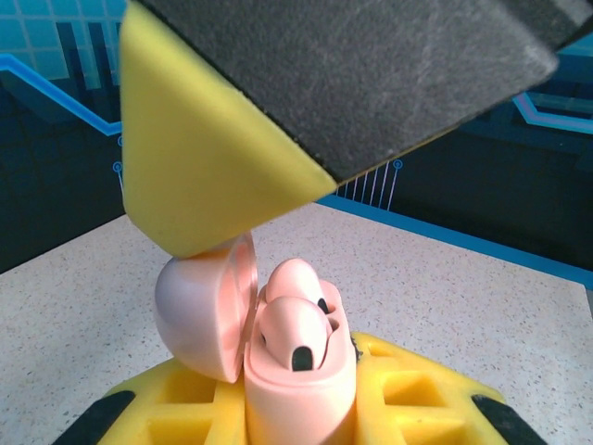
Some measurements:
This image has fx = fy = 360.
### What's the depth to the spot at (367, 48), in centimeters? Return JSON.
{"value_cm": 4}

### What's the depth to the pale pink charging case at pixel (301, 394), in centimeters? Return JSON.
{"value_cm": 6}

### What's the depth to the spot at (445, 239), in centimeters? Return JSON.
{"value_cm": 63}

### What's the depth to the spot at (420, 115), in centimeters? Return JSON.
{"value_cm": 4}

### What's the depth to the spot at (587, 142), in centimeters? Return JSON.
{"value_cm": 50}

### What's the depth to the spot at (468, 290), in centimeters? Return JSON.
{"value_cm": 50}

